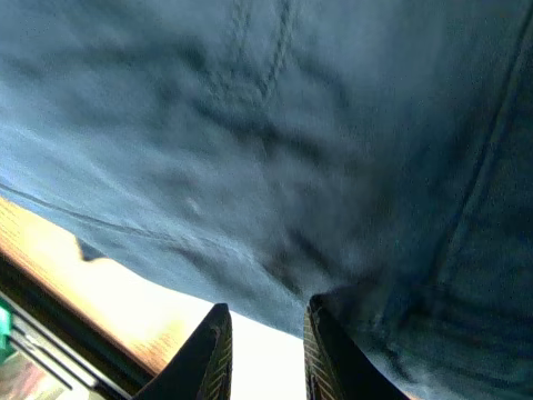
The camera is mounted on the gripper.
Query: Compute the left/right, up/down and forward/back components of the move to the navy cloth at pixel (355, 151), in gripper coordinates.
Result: 3.0 centimetres right / 3.5 centimetres up / 4.6 centimetres forward.
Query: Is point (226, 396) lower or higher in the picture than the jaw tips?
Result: Lower.
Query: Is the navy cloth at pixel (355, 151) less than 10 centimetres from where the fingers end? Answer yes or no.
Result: Yes.
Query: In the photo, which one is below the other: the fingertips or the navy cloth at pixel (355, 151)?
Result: The fingertips.
